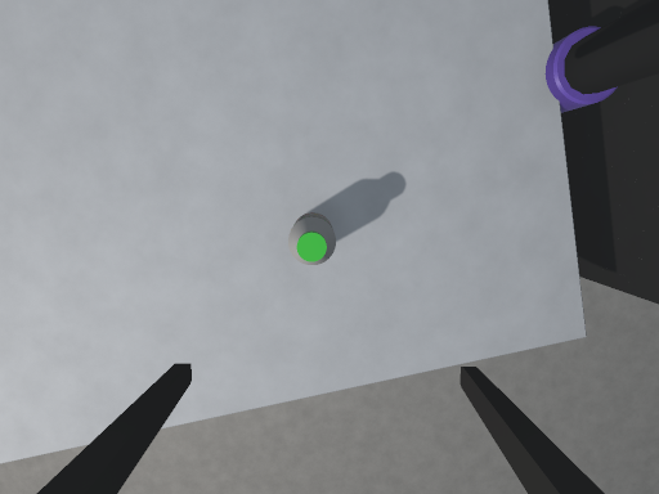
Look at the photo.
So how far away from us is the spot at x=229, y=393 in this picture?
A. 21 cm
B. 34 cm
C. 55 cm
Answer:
C.
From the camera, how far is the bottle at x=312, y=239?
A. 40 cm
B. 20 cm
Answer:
A.
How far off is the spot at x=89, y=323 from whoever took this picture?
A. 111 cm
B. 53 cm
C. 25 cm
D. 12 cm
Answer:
B.
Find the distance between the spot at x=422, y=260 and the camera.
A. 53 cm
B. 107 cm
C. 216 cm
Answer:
A.
